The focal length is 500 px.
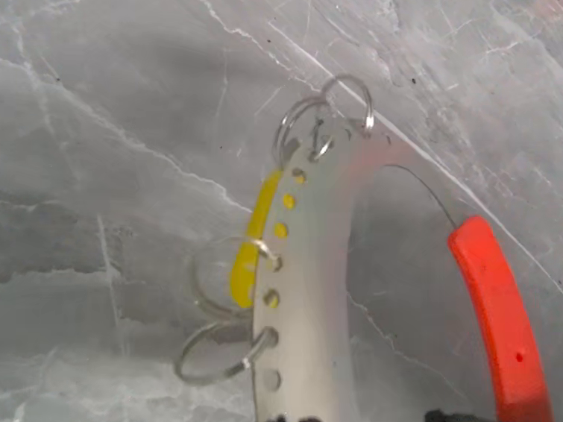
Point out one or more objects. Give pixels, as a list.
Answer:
- keyring (258, 345)

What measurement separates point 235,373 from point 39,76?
0.140 meters

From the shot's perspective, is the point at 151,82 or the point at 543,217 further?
the point at 543,217

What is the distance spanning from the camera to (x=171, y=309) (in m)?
0.208

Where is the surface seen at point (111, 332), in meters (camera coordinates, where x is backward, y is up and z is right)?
(-0.195, -0.042, -0.064)

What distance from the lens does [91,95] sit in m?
0.214

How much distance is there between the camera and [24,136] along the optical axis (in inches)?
7.79

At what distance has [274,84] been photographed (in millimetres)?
264

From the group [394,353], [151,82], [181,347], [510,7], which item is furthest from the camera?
[510,7]

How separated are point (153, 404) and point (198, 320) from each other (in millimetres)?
33

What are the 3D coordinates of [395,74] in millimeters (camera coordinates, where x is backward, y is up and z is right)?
(-312, 82, 73)

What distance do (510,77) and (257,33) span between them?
22.0 cm

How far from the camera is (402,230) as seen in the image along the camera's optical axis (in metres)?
0.279

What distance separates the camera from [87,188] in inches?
8.03

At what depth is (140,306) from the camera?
20.2 cm

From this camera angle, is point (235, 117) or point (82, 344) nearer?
point (82, 344)

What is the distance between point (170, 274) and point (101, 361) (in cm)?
3.9

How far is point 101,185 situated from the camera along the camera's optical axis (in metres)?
0.207
